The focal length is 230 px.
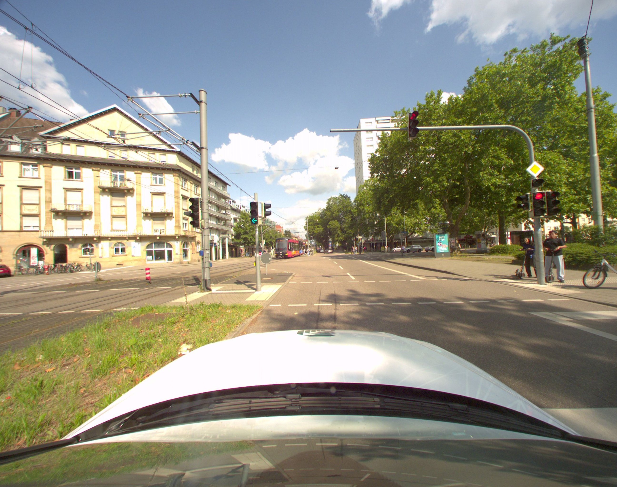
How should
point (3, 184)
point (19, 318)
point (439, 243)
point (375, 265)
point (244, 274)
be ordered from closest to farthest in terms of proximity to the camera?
point (19, 318) → point (244, 274) → point (375, 265) → point (439, 243) → point (3, 184)

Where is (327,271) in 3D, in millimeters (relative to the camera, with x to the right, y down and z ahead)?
(988, 1897, 15046)

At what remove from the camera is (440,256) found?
72.1 feet

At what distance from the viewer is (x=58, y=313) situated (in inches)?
248

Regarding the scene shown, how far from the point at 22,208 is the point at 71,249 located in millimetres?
7416

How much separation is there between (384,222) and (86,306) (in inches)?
2164

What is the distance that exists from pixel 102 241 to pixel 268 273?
33.6 meters

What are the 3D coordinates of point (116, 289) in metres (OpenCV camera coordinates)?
(-8.69, 2.08, 10.21)

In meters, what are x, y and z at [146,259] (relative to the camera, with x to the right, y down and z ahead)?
(-26.11, 2.68, 36.36)

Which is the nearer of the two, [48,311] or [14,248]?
[48,311]

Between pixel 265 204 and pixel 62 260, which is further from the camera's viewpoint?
pixel 62 260

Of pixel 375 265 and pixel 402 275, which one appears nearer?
pixel 402 275

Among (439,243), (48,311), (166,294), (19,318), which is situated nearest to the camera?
(19,318)

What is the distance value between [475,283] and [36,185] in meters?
50.0

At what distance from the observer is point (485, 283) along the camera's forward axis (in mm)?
8676

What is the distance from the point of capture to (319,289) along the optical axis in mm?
8387

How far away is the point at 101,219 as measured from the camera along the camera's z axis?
111ft

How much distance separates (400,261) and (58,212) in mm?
44169

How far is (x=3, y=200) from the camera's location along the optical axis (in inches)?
1181

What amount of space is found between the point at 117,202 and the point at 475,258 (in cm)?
4637

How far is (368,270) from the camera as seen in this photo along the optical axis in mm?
15244

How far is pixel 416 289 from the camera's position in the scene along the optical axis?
802cm

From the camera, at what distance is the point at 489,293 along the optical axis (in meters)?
6.98
